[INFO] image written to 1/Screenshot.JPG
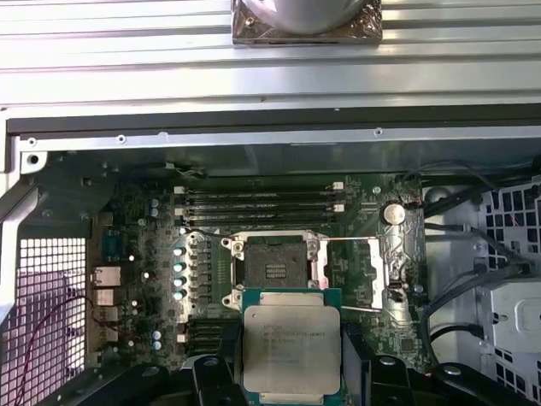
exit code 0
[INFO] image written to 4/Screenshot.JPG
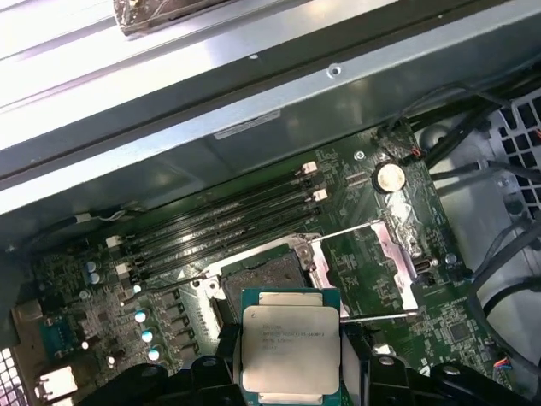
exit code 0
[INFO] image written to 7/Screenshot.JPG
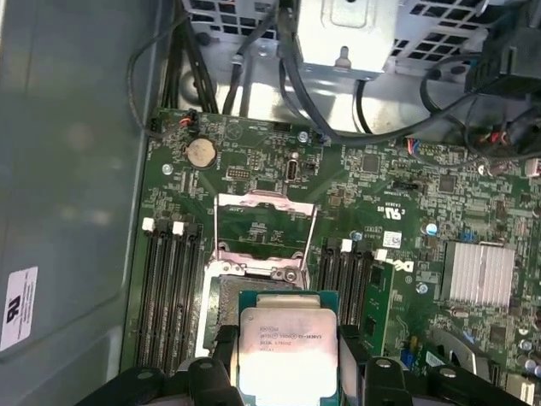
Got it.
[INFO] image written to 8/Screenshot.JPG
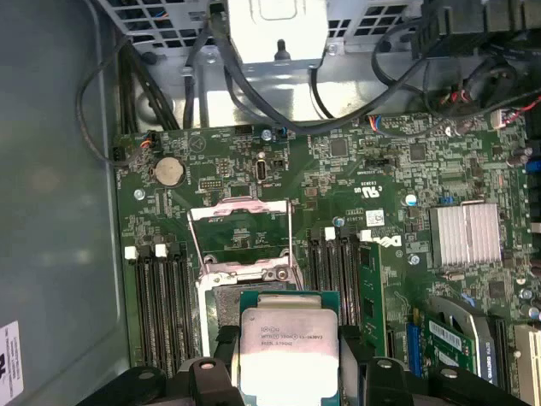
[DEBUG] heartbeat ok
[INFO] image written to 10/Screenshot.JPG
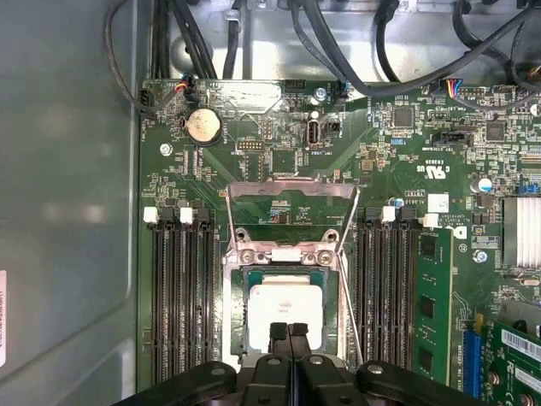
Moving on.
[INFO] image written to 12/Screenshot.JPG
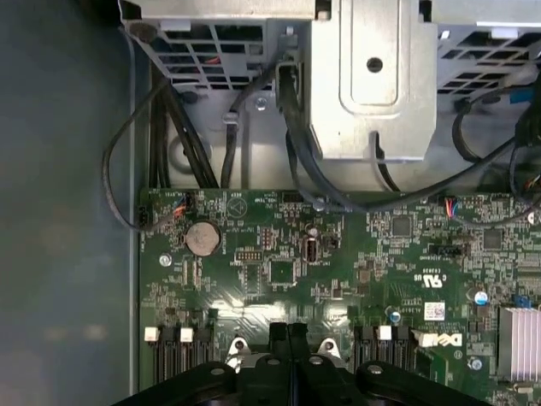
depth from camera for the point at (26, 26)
109mm
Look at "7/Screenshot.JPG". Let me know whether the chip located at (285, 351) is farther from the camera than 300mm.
nope
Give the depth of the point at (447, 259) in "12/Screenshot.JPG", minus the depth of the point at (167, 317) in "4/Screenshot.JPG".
-33mm
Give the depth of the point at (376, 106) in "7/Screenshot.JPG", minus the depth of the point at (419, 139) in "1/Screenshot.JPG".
82mm
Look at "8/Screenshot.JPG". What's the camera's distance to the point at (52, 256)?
167mm
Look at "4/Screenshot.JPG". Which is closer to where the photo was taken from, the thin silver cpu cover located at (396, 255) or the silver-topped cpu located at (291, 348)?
the silver-topped cpu
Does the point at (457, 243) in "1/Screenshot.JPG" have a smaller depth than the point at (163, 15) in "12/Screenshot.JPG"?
nope
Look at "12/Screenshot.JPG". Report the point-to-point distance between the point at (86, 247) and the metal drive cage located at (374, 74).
142mm
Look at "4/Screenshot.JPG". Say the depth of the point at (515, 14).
104mm
